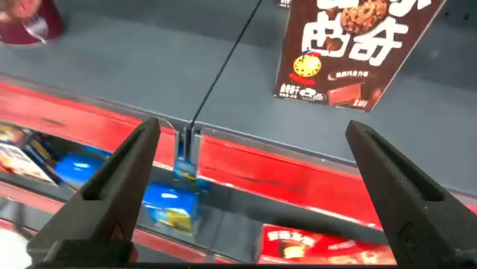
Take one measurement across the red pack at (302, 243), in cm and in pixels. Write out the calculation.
Real size ≈ 23.1 cm
Edge pixels: (259, 243), (382, 245)
Size in the image = √((382 - 259)² + (245 - 243)²) = 123 px
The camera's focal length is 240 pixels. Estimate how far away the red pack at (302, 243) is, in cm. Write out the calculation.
Distance from the camera = focal length · real size / size in the image = 240 · 23.1 / 123 = 45.1 cm
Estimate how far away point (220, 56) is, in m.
0.275
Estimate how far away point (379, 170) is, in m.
0.095
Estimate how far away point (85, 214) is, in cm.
7.0
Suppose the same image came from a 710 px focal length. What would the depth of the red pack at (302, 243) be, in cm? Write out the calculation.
Distance from the camera = focal length · real size / size in the image = 710 · 23.1 / 123 = 133.3 cm
